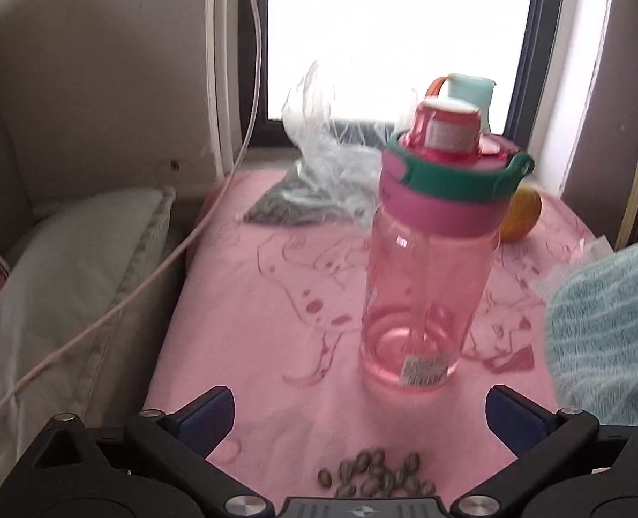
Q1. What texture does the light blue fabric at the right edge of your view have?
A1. It has a ribbed texture with rows of wavy lines.

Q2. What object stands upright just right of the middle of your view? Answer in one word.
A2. Bottle

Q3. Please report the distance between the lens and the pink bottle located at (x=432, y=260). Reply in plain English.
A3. Around 189 mm.

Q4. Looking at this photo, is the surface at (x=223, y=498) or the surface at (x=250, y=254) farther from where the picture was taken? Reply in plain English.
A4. Probably the surface at (x=250, y=254).

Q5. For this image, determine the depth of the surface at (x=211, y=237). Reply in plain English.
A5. The depth is 424 mm.

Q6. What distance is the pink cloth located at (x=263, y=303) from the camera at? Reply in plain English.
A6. Somewhere near 330 mm.

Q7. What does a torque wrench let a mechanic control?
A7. It lets a mechanic control how tightly a bolt or nut is turned.

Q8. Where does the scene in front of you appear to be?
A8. Indoors, beside a bright window

